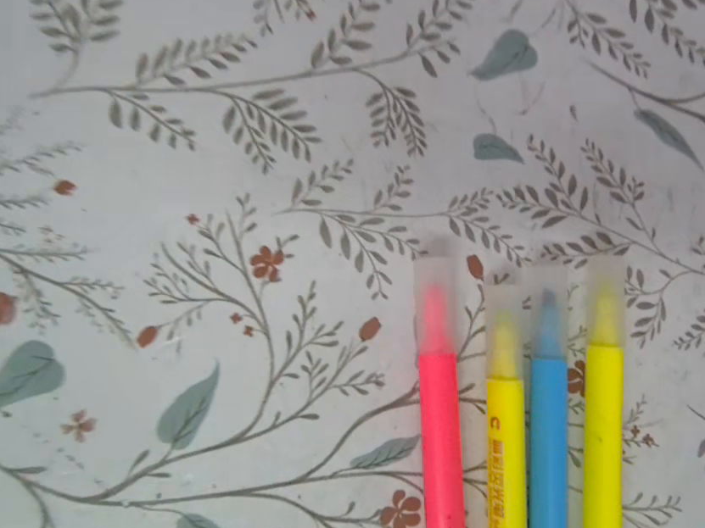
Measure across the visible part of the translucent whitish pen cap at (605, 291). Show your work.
True size ~ 3.5 cm
Opposite edges: (604, 344), (606, 256)
Size in the image = sqrt((606 - 604)**2 + (344 - 256)**2) = 88 px
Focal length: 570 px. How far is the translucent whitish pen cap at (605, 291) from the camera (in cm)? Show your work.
Distance = focal length * true size / size in the image = 570 * 3.5 / 88 = 22.7 cm
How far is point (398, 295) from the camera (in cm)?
23.3
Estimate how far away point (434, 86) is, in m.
0.243
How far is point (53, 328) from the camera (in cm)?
21.1
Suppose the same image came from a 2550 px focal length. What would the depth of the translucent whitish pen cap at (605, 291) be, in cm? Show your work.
Distance = focal length * true size / size in the image = 2550 * 3.5 / 88 = 101.4 cm
